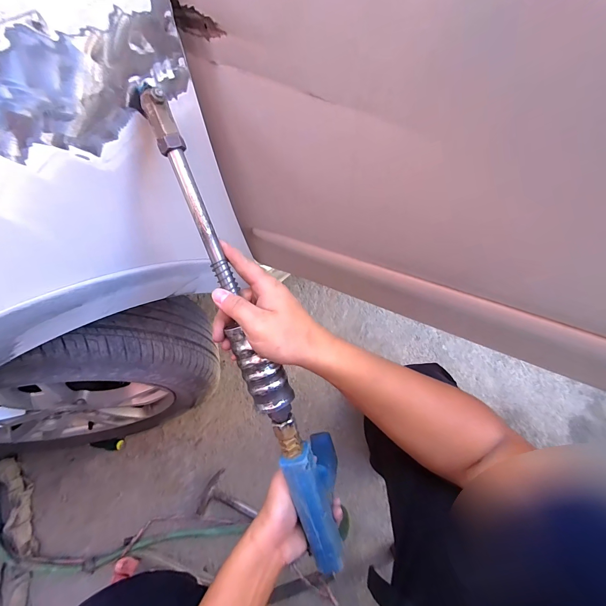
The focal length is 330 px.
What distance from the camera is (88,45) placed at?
0.895 feet

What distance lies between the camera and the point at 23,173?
0.300 metres

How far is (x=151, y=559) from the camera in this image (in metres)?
0.775

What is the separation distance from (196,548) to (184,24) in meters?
1.029

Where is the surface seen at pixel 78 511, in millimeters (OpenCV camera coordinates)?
(-586, 545, 854)

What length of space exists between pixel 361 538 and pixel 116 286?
0.817m

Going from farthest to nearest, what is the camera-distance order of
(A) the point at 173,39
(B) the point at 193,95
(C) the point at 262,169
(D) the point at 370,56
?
1. (C) the point at 262,169
2. (B) the point at 193,95
3. (A) the point at 173,39
4. (D) the point at 370,56

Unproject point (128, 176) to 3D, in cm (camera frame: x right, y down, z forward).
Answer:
(-19.3, -14.0, 36.2)

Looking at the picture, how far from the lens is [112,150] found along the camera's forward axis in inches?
13.15

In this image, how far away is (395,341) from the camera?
103.2 cm

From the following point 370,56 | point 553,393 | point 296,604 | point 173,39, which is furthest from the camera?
point 553,393

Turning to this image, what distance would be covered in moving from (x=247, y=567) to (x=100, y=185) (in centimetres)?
44.3

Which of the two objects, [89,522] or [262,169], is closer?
[262,169]

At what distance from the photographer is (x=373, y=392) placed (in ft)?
1.123

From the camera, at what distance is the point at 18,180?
301 mm

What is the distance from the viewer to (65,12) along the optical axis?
10.00 inches

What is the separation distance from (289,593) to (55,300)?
843mm

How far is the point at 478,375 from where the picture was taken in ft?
3.223

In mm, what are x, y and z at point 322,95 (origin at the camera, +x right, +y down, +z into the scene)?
(19, -202, 318)

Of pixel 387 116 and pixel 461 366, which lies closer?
pixel 387 116

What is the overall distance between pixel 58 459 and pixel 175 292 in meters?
0.762

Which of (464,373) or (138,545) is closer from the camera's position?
(138,545)

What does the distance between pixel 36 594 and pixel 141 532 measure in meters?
0.256
